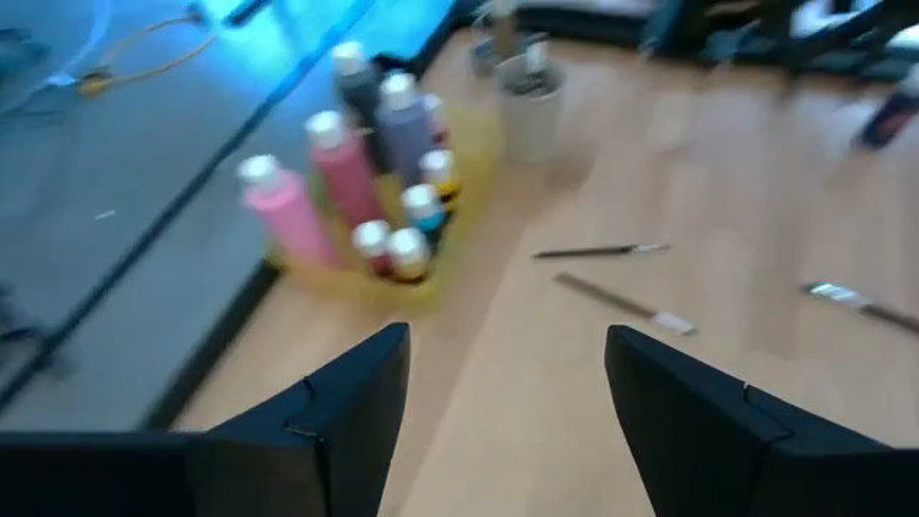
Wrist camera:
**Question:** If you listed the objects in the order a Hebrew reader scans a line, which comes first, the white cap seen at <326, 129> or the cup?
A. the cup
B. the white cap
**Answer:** A

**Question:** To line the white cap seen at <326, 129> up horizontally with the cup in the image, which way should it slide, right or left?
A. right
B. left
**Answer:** A

